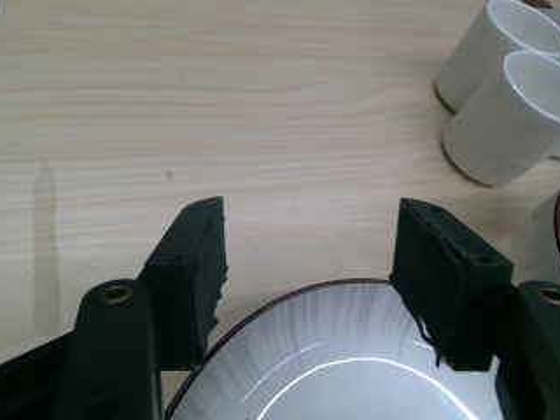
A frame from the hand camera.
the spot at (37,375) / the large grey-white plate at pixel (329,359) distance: 4.8 in
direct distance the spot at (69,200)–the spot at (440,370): 7.6 in
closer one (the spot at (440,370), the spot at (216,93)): The spot at (440,370)
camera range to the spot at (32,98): 8.3 in
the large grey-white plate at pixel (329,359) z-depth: 6.4 in
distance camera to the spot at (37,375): 2.5 in
